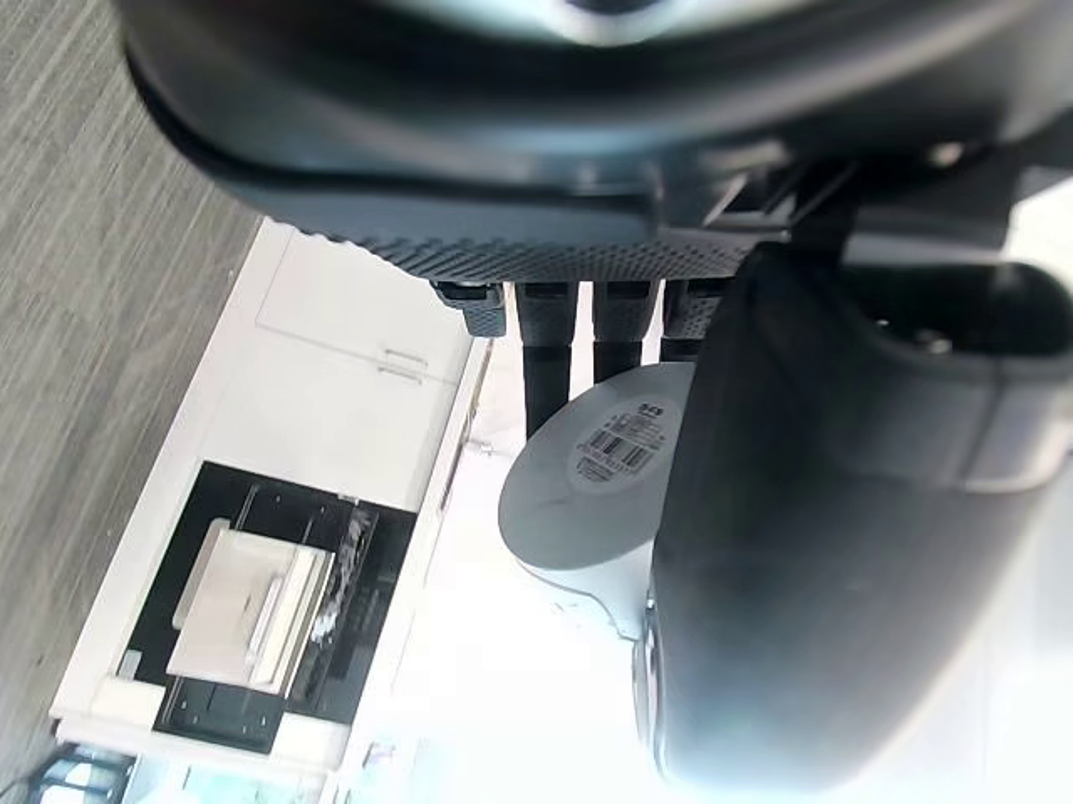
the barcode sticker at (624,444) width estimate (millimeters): 30
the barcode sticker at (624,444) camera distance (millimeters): 115
